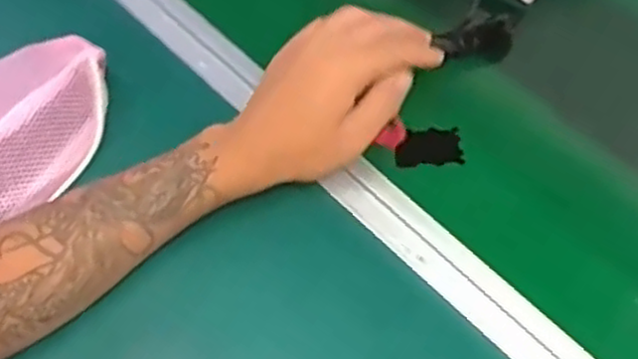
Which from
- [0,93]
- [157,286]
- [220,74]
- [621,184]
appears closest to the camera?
[157,286]

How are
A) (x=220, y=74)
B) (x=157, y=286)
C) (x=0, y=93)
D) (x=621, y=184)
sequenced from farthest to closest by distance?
(x=621, y=184) → (x=220, y=74) → (x=0, y=93) → (x=157, y=286)

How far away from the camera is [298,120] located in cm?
49.7

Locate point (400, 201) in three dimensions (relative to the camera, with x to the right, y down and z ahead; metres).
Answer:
(0.061, 0.018, 0.577)

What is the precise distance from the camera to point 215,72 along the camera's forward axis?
0.593m

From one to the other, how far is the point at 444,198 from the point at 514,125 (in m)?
0.092

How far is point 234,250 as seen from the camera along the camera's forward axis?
1.666ft

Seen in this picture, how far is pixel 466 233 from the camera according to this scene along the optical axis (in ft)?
2.466

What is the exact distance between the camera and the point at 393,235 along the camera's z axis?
53.4 cm

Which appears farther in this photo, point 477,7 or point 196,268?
point 477,7

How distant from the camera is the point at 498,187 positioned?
0.744 metres

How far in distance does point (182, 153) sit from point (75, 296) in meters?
0.121

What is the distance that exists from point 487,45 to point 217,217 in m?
0.275

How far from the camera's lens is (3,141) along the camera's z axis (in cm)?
48.7

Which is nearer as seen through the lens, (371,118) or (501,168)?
(371,118)

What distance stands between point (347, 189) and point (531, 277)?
311 millimetres

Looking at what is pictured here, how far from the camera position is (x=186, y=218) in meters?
0.493

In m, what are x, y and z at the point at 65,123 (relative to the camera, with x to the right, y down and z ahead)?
(-0.187, -0.041, 0.525)

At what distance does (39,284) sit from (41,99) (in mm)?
148

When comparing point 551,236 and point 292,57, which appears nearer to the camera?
point 292,57

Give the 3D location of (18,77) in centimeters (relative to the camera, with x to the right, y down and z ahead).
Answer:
(-23.0, -7.9, 54.3)

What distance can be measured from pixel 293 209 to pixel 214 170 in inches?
2.66

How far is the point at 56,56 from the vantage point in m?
0.556
